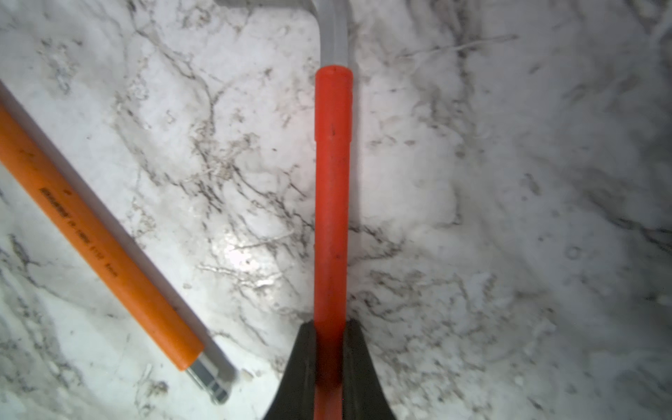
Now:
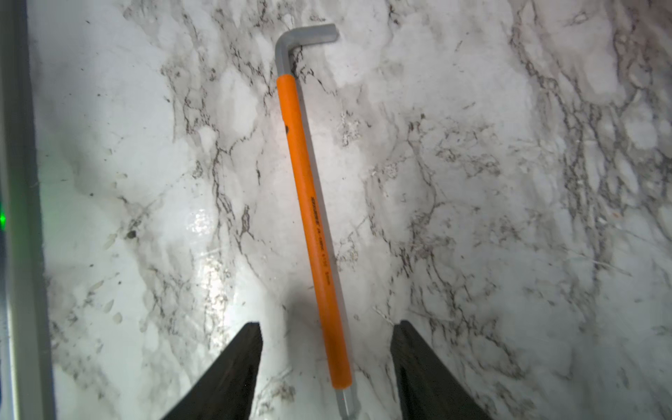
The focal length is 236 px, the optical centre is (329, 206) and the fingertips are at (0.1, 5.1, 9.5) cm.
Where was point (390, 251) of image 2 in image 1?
[186, 194]
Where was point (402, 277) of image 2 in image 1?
[214, 215]
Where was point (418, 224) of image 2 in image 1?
[203, 140]
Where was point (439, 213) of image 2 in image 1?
[221, 110]
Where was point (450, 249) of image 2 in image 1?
[256, 148]
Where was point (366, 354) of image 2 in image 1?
[215, 315]
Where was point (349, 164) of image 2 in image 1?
[85, 113]
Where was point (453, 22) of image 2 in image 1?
out of view
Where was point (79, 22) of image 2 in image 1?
out of view
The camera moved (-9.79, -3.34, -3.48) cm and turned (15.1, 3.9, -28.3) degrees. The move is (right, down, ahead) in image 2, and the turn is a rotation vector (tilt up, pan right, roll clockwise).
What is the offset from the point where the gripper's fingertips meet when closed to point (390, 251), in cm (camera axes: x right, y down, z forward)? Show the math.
In image 1: (186, 194)
Lens distortion: small
Corrected for the turn = (186, 194) rotated by (-15.1, -3.9, 28.3) degrees = (175, 182)
Shift in x = 175 - 390 = -215 px
Pixels from centre = 175 - 329 = -154 px
Depth = (focal length · move right - pixels from centre · move ahead) / shift = (236 · (-9.79) - (-154) · (-3.48)) / (-215) = (-2310.44 - 535.92) / (-215) = -2846.36 / (-215) = 13.2 cm
Right of the camera = (x - centre x) · depth / focal length = (390 - 329) · 13.2 / 236 = 3.4 cm
Down from the camera = (y - centre y) · depth / focal length = (251 - 206) · 13.2 / 236 = 2.5 cm
Offset = (right, down, depth) - fingertips = (3.4, 2.5, 13.2) - (0.1, 5.1, 9.5) = (3.3, -2.6, 3.7) cm
Between the fingers? no
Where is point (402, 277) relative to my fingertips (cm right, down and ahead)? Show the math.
In image 1: (214, 215)
Lens distortion: small
Corrected for the turn = (214, 215) rotated by (-15.1, -3.9, 28.3) degrees = (187, 214)
Shift in x = 187 - 402 = -215 px
Pixels from centre = 187 - 329 = -142 px
Depth = (focal length · move right - pixels from centre · move ahead) / shift = (236 · (-9.79) - (-142) · (-3.48)) / (-215) = (-2310.44 - 494.16) / (-215) = -2804.6 / (-215) = 13.0 cm
Right of the camera ≈ 4.0 cm
Down from the camera ≈ 3.6 cm
Offset = (right, down, depth) - fingertips = (4.0, 3.6, 13.0) - (0.1, 5.1, 9.5) = (3.9, -1.5, 3.5) cm
Between the fingers? no
